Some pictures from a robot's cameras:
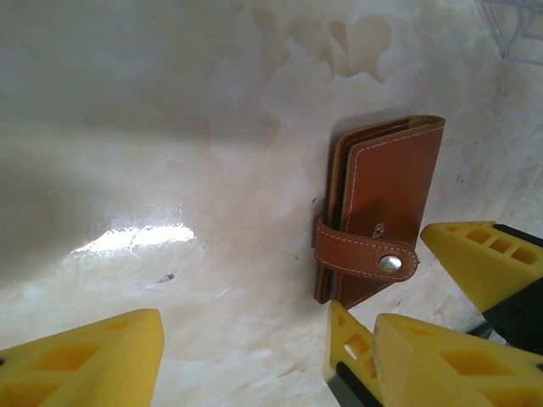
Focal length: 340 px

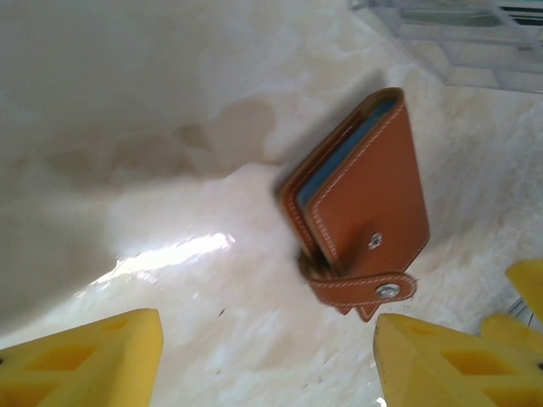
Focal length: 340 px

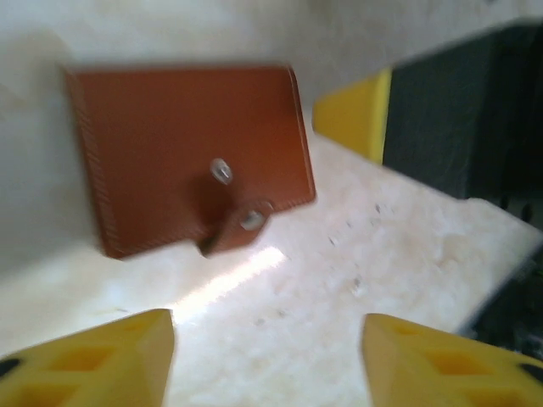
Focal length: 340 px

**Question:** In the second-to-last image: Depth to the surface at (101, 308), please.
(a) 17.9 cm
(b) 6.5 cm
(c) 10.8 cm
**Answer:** c

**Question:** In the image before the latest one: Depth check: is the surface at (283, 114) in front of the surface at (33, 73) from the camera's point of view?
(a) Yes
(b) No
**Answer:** b

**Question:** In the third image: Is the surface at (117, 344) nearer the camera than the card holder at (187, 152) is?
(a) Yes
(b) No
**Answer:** a

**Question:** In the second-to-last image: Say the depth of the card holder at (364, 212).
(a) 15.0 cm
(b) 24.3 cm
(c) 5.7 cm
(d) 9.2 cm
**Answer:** a

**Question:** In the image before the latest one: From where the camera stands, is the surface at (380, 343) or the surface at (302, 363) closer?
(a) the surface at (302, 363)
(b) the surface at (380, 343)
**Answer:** b

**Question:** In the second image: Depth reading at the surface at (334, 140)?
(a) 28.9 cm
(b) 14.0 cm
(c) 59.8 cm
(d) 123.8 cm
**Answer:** b

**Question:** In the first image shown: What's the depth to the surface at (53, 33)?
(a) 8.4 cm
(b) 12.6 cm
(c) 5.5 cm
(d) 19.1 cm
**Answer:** a

